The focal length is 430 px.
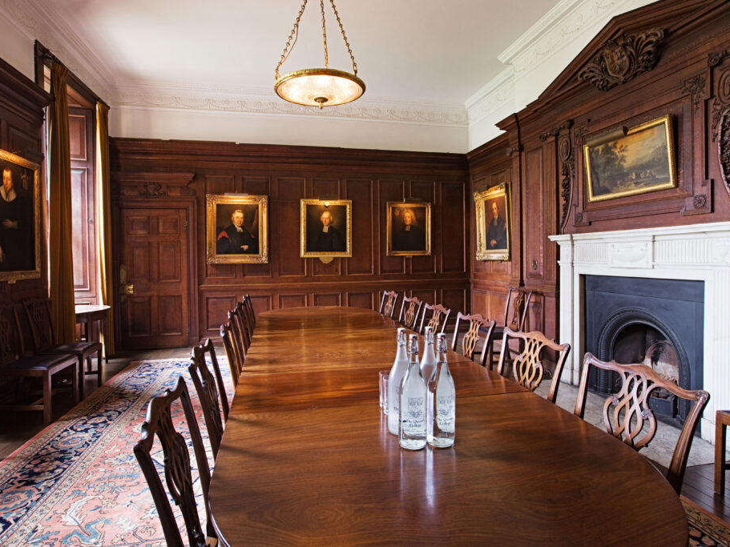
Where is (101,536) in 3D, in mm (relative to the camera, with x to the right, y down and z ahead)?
(-1280, 1280, 2104)

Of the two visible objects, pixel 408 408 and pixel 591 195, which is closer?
pixel 408 408

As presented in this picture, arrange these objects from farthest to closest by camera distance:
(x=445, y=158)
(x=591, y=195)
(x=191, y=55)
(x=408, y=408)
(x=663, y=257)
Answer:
(x=445, y=158), (x=191, y=55), (x=591, y=195), (x=663, y=257), (x=408, y=408)

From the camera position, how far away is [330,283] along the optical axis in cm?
708

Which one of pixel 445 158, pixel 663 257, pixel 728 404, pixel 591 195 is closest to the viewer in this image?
pixel 728 404

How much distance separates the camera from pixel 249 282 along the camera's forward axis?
6836mm

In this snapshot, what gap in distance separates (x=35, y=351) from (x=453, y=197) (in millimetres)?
6120

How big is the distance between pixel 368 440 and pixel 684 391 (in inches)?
40.9

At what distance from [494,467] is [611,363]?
2.46ft

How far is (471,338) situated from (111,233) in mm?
5719

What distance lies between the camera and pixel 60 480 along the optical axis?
265cm

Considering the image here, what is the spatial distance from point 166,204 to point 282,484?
6320 mm

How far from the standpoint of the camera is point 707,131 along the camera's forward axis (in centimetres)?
320

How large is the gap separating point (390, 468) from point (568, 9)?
5203 millimetres

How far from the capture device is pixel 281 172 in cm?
693

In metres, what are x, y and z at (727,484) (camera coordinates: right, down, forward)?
(2.16, 1.26, 2.54)

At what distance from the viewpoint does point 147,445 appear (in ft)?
3.04

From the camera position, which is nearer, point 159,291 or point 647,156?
point 647,156

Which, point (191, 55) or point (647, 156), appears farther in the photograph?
point (191, 55)

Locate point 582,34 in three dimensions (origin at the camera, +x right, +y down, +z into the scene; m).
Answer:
(2.28, -2.51, 4.50)

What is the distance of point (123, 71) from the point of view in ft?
20.1

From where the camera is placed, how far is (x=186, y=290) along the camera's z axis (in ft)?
21.9

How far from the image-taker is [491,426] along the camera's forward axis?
149 cm
